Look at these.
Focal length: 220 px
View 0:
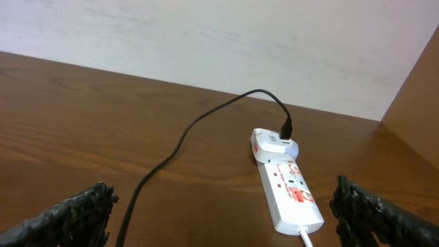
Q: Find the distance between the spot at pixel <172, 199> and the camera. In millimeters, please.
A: about 286 mm
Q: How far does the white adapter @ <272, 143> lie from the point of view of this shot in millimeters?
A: about 342 mm
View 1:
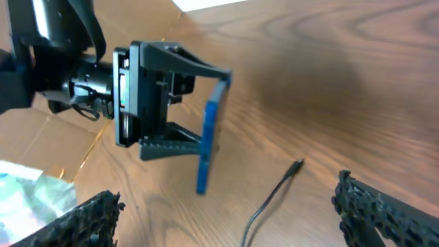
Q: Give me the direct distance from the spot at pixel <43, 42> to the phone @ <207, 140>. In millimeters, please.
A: about 195 mm
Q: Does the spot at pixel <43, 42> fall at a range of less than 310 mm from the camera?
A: yes
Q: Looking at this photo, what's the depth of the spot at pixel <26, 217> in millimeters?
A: about 827 mm
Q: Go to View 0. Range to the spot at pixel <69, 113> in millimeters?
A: about 405 mm
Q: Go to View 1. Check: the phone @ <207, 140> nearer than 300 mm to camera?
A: yes
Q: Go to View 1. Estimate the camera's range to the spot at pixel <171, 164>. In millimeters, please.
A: about 497 mm
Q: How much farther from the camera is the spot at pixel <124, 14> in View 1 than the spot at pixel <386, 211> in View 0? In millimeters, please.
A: 719 mm
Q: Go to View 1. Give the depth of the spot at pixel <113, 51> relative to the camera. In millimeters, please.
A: about 802 mm
